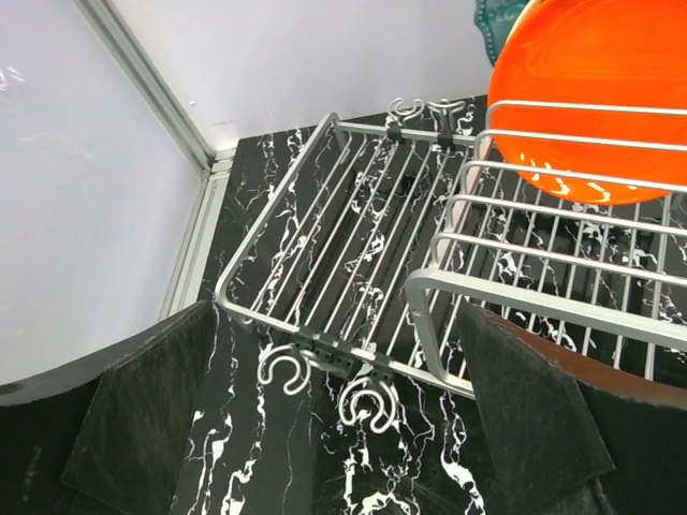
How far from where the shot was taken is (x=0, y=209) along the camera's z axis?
0.403 metres

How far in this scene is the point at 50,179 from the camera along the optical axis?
0.459 m

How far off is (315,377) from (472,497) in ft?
0.625

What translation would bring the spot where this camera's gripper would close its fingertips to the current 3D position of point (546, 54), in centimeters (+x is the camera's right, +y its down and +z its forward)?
(13.7, -15.8, 12.7)

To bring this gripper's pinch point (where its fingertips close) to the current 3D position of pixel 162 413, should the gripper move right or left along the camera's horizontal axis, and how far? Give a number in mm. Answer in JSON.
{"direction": "left", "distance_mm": 44}

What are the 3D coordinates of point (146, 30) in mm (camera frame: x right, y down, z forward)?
(-275, -321, 574)

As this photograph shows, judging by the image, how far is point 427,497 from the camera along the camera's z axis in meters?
0.367

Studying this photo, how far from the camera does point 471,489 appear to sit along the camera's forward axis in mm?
363

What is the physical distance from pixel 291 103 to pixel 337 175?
153 mm

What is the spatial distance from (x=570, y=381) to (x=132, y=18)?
26.83 inches

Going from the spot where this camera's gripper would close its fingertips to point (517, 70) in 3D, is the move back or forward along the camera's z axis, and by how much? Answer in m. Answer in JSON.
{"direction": "forward", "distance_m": 0.134}

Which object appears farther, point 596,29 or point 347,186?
point 347,186

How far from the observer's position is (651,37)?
9.87 inches

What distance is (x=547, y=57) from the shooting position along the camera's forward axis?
0.278 meters

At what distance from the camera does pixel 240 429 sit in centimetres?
44.3

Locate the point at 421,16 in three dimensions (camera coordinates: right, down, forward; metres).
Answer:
(0.101, -0.323, 0.546)

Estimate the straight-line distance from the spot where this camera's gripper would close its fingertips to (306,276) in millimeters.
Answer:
389

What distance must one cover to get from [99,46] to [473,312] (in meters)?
0.619

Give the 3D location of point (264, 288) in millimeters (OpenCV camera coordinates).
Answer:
(-103, 34, 538)

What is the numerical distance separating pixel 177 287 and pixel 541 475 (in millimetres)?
595

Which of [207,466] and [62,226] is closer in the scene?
[207,466]

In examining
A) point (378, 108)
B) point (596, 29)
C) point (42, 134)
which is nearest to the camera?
point (596, 29)

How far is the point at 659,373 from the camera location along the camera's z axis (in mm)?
377

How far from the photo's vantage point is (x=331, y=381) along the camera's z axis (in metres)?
0.449

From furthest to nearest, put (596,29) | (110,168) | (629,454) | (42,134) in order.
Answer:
(110,168) > (42,134) > (596,29) > (629,454)

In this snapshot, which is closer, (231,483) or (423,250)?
(231,483)

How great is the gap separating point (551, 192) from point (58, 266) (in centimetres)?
50.1
